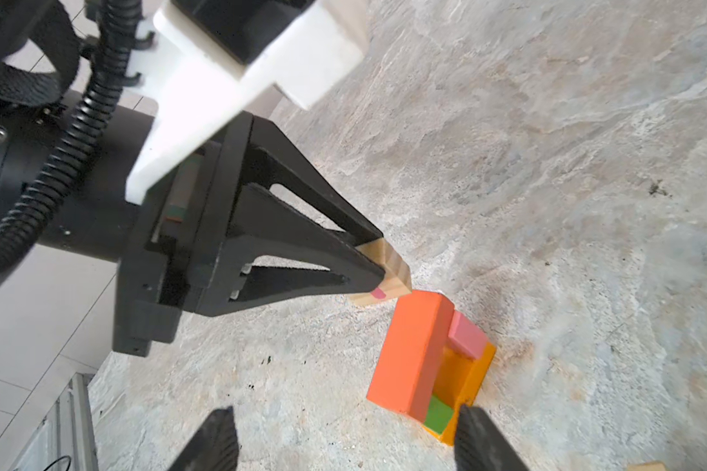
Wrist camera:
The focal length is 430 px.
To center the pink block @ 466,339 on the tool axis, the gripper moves 7.0 cm right and 9.2 cm down.
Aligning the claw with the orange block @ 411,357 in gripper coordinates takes 3.7 cm right and 8.8 cm down.
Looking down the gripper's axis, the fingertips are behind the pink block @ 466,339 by 11.6 cm.
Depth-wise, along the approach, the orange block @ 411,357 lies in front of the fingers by 10.1 cm.
